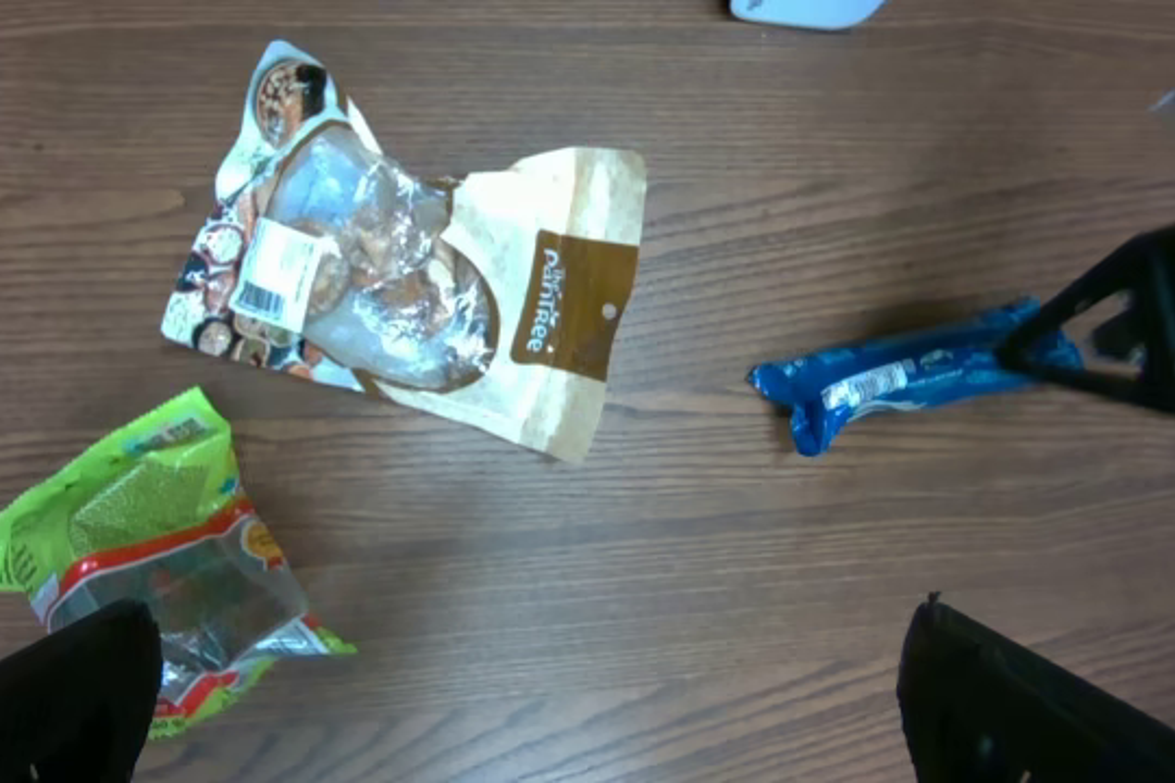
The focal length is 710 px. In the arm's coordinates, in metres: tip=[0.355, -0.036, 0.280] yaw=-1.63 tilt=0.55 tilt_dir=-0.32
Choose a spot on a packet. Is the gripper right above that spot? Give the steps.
Packet: pixel (932, 368)
Going straight down, the gripper lands at: (434, 493)
Offset right in the picture ≈ 0.263 m
Offset up in the picture ≈ 0.071 m
Picture right, in the arm's axes = (cos(yaw), sin(yaw)) = (cos(-1.63), sin(-1.63)) = (-0.059, -0.998)
Picture up, in the arm's axes = (-sin(yaw), cos(yaw)) = (0.998, -0.059)
Move = offset right × picture right + offset up × picture up = 0.263 × (-0.059, -0.998) + 0.071 × (0.998, -0.059) = (0.055, -0.267) m
New position = tip + move = (0.355, -0.036) + (0.055, -0.267) = (0.410, -0.303) m
Distance to move = √(0.055² + (-0.267)²) = 0.273 m
Lined up (within 0.02 m)? 0.273 ≥ 0.02, so no
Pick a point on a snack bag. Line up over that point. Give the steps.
Snack bag: pixel (423, 292)
Going straight down, the gripper lands at: (434, 493)
Offset right in the picture ≈ -0.009 m
Offset up in the picture ≈ 0.103 m
Picture right, in the arm's axes = (cos(yaw), sin(yaw)) = (cos(-1.63), sin(-1.63)) = (-0.059, -0.998)
Picture up, in the arm's axes = (-sin(yaw), cos(yaw)) = (0.998, -0.059)
Move = offset right × picture right + offset up × picture up = -0.009 × (-0.059, -0.998) + 0.103 × (0.998, -0.059) = (0.103, 0.003) m
New position = tip + move = (0.355, -0.036) + (0.103, 0.003) = (0.458, -0.033) m
Distance to move = √(0.103² + 0.003²) = 0.103 m
Already lined up (within 0.02 m)? 0.103 ≥ 0.02, so no
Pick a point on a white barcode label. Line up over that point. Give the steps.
White barcode label: pixel (273, 281)
Going straight down, the gripper lands at: (434, 493)
Offset right in the picture ≈ -0.081 m
Offset up in the picture ≈ 0.103 m
Picture right, in the arm's axes = (cos(yaw), sin(yaw)) = (cos(-1.63), sin(-1.63)) = (-0.059, -0.998)
Picture up, in the arm's axes = (-sin(yaw), cos(yaw)) = (0.998, -0.059)
Move = offset right × picture right + offset up × picture up = -0.081 × (-0.059, -0.998) + 0.103 × (0.998, -0.059) = (0.108, 0.075) m
New position = tip + move = (0.355, -0.036) + (0.108, 0.075) = (0.463, 0.039) m
Distance to move = √(0.108² + 0.075²) = 0.131 m
Already lined up (within 0.02 m)? 0.131 ≥ 0.02, so no
